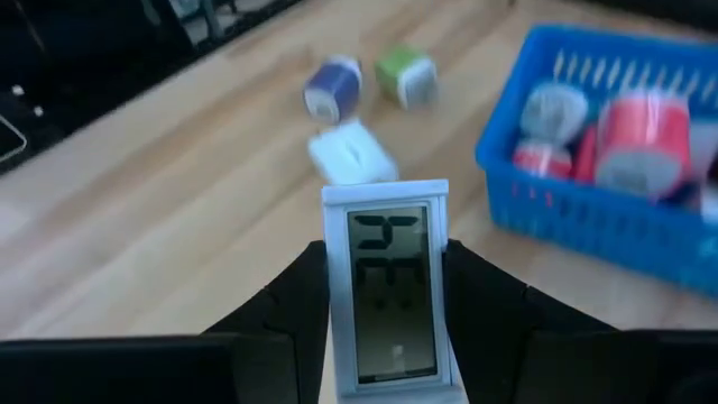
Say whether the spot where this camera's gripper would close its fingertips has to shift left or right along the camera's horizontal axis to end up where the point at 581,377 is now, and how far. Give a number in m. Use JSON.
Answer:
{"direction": "right", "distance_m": 0.019}

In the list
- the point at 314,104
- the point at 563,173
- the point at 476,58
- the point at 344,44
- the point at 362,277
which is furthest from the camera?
the point at 344,44

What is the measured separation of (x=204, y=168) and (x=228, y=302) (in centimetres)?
10.2

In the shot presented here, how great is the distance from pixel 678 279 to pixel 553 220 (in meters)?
0.059

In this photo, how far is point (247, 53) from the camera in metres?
0.330

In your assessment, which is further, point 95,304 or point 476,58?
point 476,58

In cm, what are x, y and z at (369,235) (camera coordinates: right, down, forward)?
(0.3, 0.9, 9.4)

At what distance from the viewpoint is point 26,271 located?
218 millimetres

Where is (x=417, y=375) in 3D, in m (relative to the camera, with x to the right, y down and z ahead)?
(0.015, 0.044, 0.090)

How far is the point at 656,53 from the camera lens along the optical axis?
185 millimetres

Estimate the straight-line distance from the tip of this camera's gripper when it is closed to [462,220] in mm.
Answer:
105

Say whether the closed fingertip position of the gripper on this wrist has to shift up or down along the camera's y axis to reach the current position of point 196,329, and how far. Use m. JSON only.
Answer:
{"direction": "down", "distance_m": 0.047}

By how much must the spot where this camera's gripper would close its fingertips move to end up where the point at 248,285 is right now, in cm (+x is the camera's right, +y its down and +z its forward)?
(-6.8, 2.8, 8.5)

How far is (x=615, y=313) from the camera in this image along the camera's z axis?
164 millimetres

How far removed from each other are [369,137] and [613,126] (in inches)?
4.71

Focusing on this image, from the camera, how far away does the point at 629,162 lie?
152 mm

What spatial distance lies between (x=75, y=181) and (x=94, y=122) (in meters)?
0.063

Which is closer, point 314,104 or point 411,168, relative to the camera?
point 411,168

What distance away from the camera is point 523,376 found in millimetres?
61

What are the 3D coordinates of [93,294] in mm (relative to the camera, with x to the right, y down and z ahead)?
(-147, 54, 203)

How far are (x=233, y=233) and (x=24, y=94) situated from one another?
206 millimetres

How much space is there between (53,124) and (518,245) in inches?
13.72

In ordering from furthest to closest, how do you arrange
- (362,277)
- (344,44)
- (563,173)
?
1. (344,44)
2. (563,173)
3. (362,277)

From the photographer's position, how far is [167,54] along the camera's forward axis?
1.119ft

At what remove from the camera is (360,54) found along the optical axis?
309 mm

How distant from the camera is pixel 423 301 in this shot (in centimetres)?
9.2

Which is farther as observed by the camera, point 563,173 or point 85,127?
point 85,127
